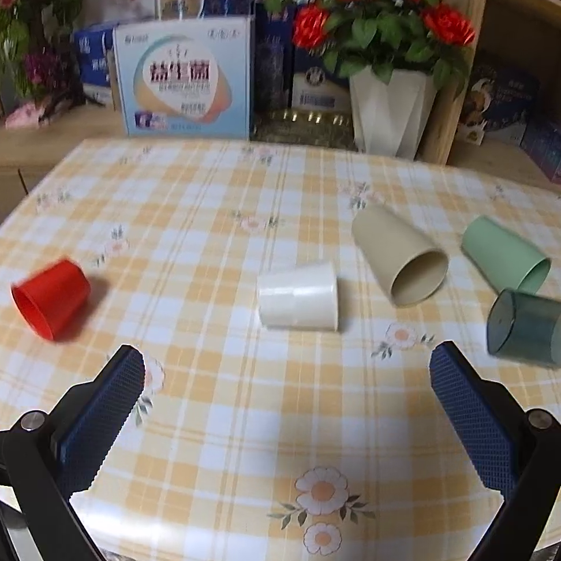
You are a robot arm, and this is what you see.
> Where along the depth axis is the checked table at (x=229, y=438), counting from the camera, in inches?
Somewhere near 9.5 in.
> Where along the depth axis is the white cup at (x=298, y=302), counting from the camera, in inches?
Somewhere near 11.5 in.
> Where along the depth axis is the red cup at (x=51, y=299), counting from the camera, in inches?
Somewhere near 10.6 in.
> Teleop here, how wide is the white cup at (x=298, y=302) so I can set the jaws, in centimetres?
Close to 6.7 cm.
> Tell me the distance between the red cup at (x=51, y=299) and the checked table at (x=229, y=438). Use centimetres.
Around 19.9 cm, point to point.
